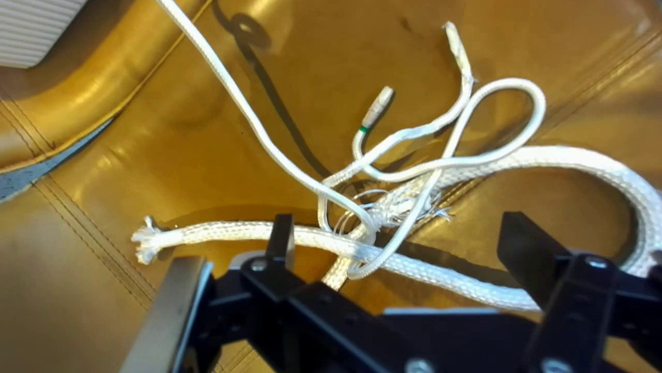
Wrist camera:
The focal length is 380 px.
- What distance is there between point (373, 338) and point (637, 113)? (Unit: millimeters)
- Best guess: 249mm.
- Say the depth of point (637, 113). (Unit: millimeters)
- That's 233mm.
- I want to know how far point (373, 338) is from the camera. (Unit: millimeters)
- I'd estimate 79mm.
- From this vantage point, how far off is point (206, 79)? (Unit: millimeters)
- I'd say 280mm.
